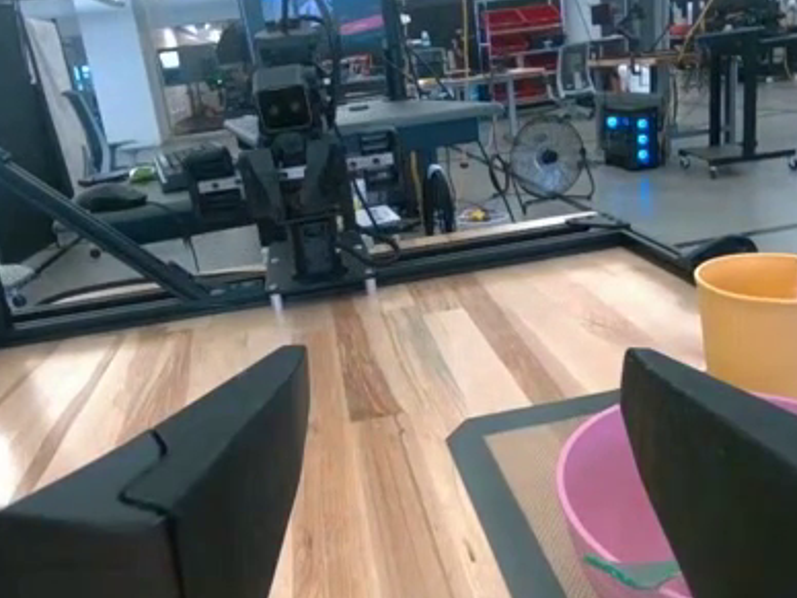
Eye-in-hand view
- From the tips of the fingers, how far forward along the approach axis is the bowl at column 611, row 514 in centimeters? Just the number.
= 15.7
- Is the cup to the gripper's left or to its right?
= right
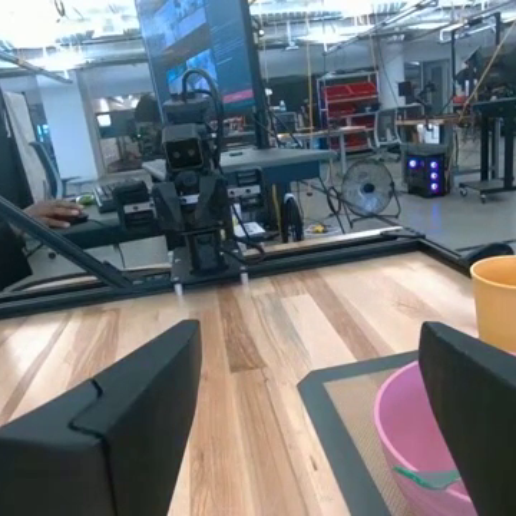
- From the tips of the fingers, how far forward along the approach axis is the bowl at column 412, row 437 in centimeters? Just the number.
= 15.7
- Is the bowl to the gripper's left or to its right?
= right
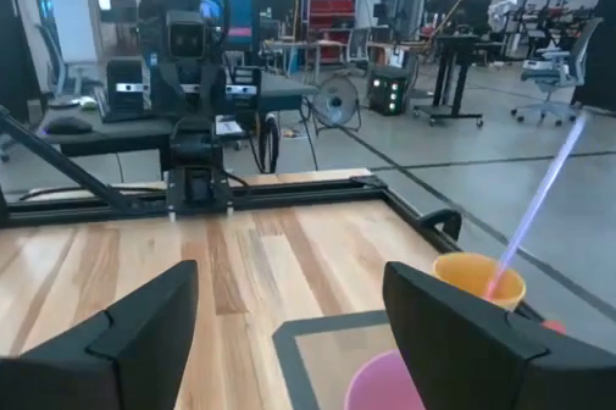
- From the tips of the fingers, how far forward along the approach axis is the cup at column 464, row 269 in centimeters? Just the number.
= 27.6
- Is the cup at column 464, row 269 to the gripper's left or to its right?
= right
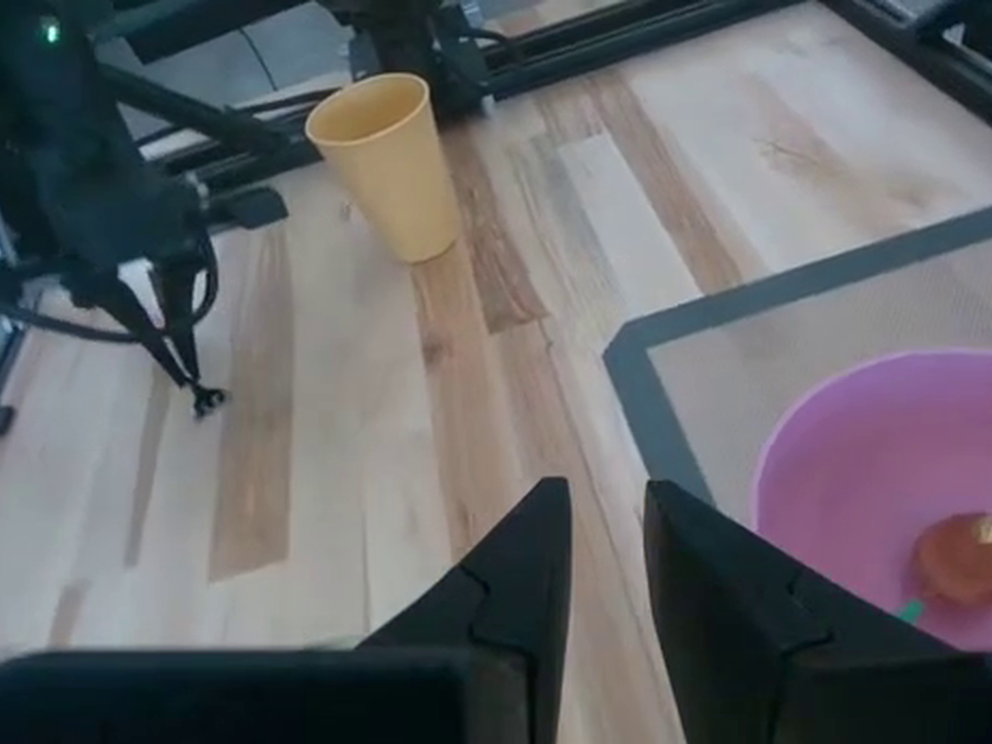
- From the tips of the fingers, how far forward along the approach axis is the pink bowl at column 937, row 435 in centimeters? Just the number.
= 15.7
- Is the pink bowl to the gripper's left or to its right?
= right
